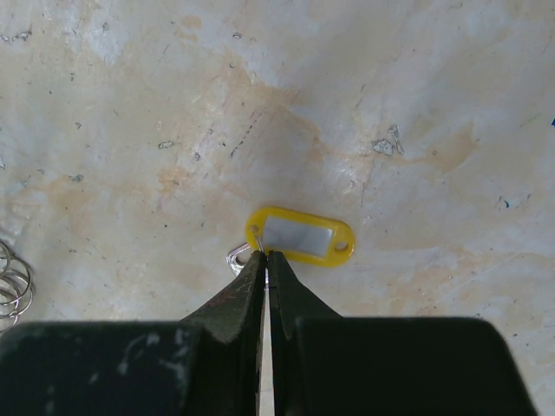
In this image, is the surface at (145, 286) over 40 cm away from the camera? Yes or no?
No
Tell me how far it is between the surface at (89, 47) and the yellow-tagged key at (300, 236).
10.9 cm or so.
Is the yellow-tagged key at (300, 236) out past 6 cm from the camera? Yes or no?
Yes
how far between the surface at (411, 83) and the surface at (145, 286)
Close to 14.6 cm.
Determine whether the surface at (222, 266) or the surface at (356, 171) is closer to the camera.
Pretty sure it's the surface at (356, 171).
